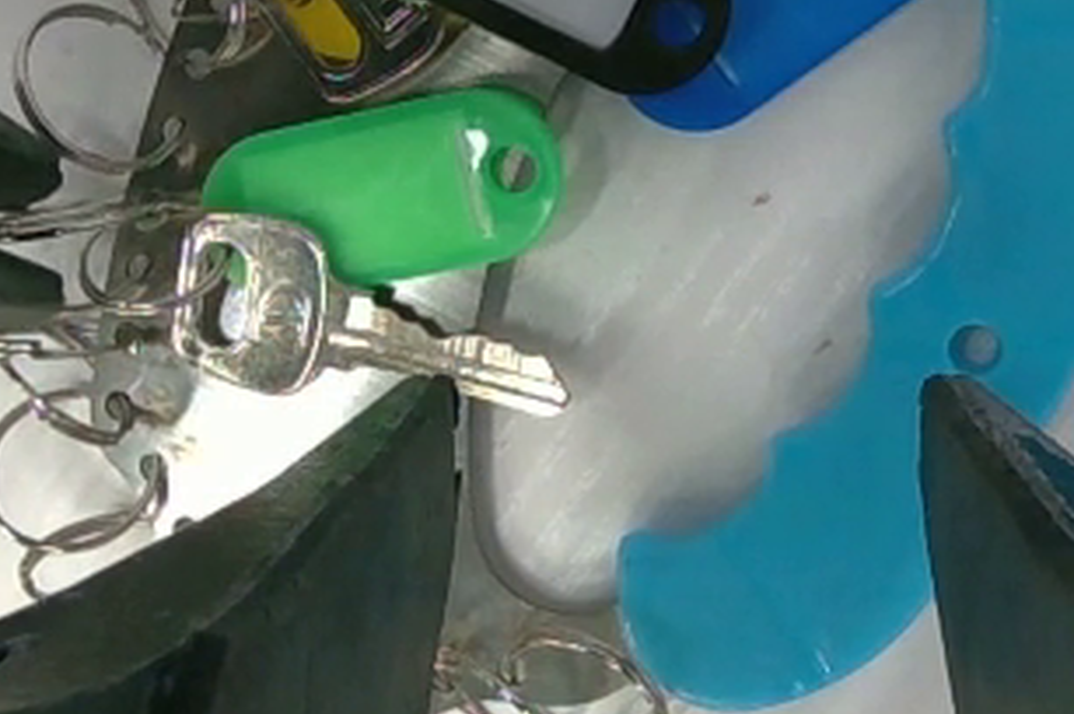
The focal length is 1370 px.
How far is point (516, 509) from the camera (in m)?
0.183
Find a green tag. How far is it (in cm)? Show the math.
Location: (421, 187)
Edges: (271, 216), (559, 158)
Apparent size = sqrt((559 - 271)^2 + (216 - 158)^2) = 294 px
Actual size ≈ 3.8 cm
Depth = focal length * actual size / apparent size = 1370 * 3.8 / 294 = 17.7 cm
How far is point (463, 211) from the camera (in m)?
0.171
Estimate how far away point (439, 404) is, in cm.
13.6
